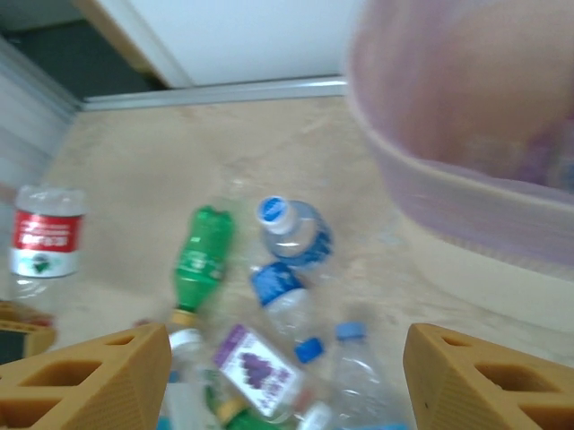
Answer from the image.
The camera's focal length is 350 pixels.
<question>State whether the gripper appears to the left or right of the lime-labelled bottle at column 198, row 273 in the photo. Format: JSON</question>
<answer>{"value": "right"}</answer>
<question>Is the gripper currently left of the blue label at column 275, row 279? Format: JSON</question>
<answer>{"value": false}</answer>
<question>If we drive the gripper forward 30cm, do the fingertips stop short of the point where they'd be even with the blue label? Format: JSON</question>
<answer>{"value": false}</answer>
